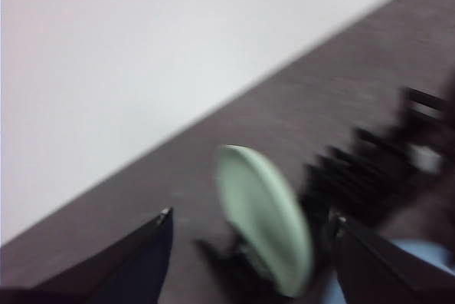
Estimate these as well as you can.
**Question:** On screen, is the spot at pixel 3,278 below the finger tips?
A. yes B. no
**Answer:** A

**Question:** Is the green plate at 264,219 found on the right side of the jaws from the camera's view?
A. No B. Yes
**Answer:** B

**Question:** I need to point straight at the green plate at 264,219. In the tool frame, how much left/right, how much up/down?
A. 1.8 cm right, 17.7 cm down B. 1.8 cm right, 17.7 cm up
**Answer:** A

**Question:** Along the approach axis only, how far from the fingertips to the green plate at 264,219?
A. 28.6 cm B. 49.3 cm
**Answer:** A

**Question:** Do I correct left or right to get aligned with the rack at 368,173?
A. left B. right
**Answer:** B

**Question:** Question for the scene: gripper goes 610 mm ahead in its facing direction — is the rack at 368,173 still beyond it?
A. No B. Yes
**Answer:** A

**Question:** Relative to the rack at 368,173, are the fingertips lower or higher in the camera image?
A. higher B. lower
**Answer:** B

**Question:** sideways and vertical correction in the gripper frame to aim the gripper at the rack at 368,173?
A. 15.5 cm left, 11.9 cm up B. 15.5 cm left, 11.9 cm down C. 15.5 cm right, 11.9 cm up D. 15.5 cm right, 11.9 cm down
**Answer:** D

